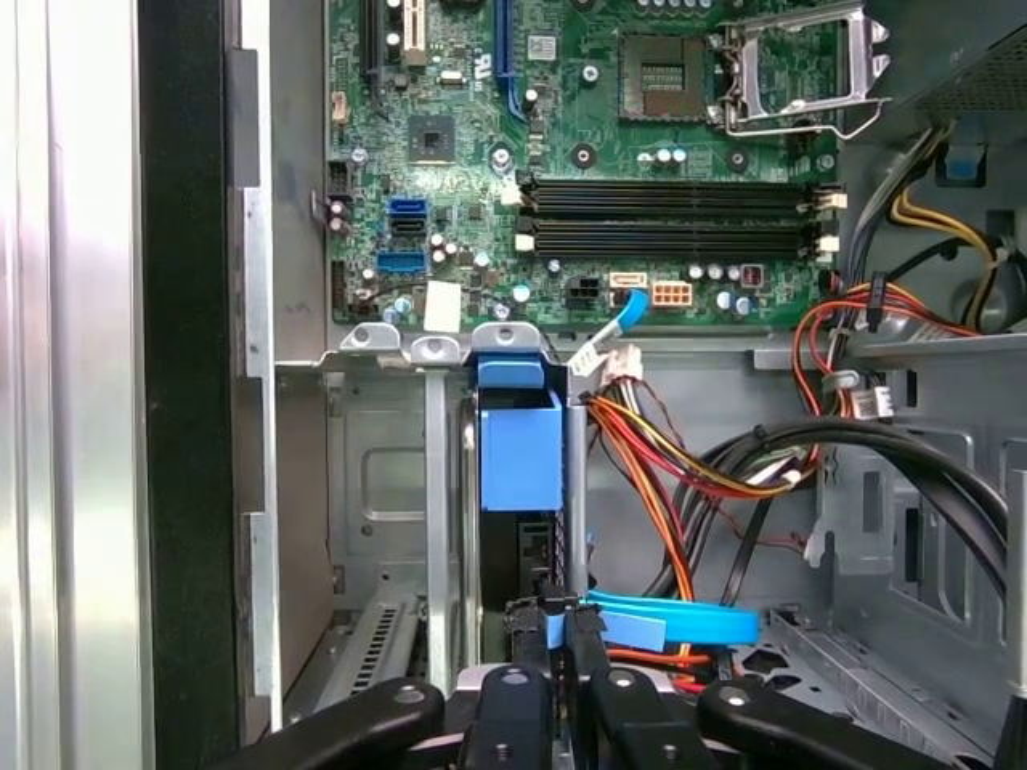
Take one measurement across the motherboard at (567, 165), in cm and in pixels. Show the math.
Real size: about 24.6 cm
Opposite edges: (328, 165), (835, 165)
Size in the image = 835 - 328 = 507 px
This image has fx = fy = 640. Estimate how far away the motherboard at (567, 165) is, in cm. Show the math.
Distance from the camera = focal length * real size / size in the image = 640 * 24.6 / 507 = 31.1 cm
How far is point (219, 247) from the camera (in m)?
0.144
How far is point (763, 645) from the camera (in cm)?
29.9
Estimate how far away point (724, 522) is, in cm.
32.4
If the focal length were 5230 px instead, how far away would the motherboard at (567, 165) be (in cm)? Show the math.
Distance from the camera = focal length * real size / size in the image = 5230 * 24.6 / 507 = 253.8 cm
